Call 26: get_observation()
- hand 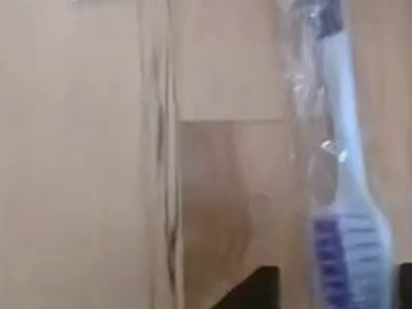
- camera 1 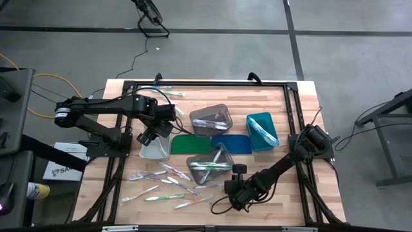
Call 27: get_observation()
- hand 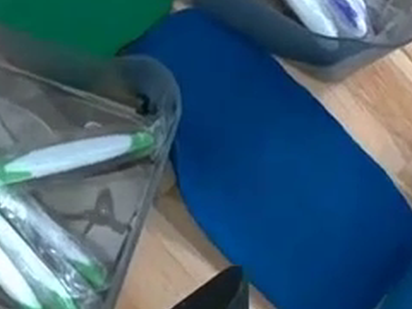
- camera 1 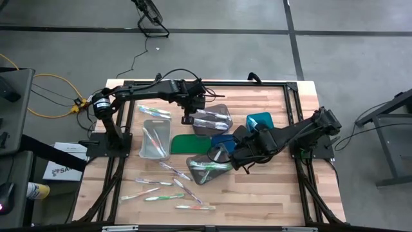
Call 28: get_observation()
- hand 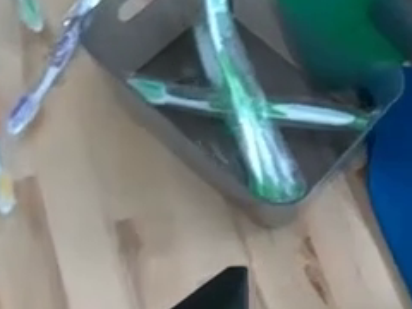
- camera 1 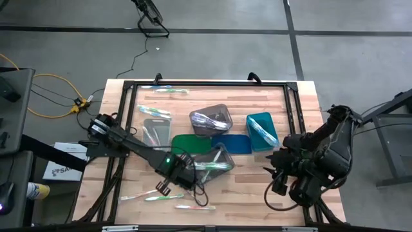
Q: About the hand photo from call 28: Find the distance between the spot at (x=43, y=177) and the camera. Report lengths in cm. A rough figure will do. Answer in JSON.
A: {"estimate_cm": 44}
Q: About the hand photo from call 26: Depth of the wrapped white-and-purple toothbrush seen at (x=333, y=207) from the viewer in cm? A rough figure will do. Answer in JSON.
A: {"estimate_cm": 11}
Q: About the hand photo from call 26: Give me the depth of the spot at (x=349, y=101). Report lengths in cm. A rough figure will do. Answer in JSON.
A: {"estimate_cm": 12}
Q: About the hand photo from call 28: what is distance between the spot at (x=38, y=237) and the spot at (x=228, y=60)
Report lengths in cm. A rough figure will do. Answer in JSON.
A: {"estimate_cm": 19}
